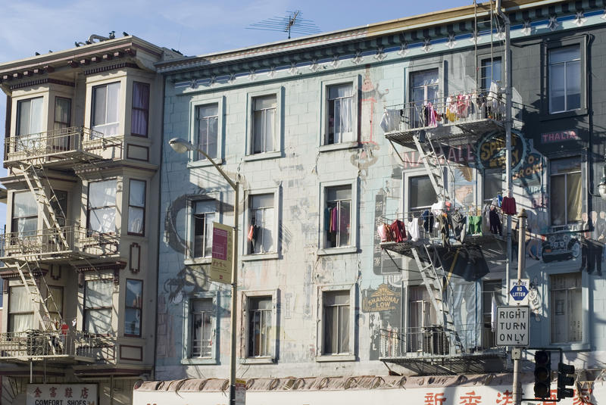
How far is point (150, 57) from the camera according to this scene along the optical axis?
44406mm

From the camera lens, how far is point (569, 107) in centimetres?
3588

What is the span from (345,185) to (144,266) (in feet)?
28.4

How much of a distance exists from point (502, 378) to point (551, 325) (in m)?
2.26

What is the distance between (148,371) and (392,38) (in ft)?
48.8

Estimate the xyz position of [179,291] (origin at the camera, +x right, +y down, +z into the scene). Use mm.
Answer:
(-4514, 3258, 42531)

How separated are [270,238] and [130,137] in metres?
6.92

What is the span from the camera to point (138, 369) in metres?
42.3

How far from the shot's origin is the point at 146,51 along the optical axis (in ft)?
145

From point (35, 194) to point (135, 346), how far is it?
7.32m

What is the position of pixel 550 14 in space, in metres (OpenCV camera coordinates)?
(7.71, -5.86, 36.38)

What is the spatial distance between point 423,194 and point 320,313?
17.6 ft

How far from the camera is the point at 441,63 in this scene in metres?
38.4

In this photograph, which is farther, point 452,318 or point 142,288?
point 142,288

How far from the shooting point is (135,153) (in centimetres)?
4369

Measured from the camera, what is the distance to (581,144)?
3519 cm

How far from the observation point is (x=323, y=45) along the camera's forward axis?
40500mm

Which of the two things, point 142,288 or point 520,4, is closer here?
point 520,4

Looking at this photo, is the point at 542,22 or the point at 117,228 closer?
the point at 542,22

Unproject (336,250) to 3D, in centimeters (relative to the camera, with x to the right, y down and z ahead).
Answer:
(114, 161, 3931)

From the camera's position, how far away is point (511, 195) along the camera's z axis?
34.9 meters
